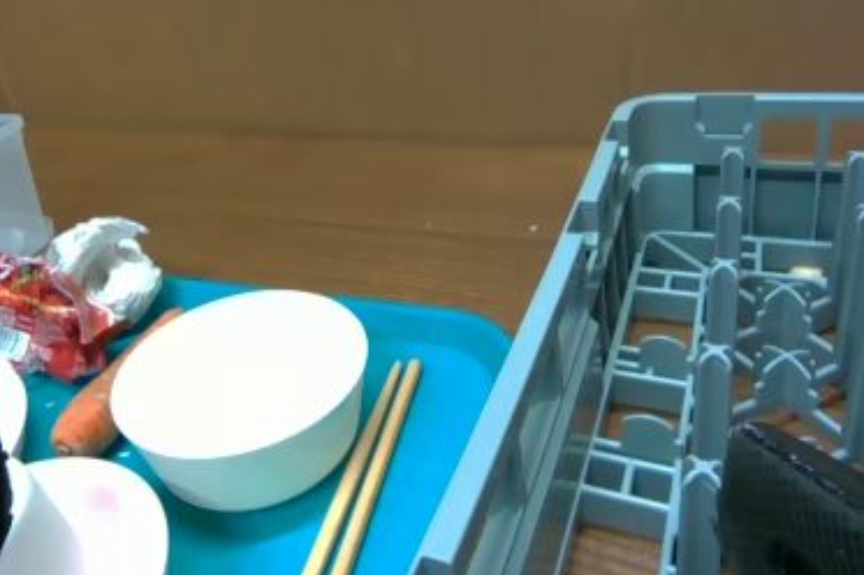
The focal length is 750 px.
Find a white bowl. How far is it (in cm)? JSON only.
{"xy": [237, 392], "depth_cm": 34.5}
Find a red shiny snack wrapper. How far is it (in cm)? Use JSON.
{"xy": [40, 325], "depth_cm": 45.5}
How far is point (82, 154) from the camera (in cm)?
82.4
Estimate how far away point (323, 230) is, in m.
0.569
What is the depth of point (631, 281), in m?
0.412
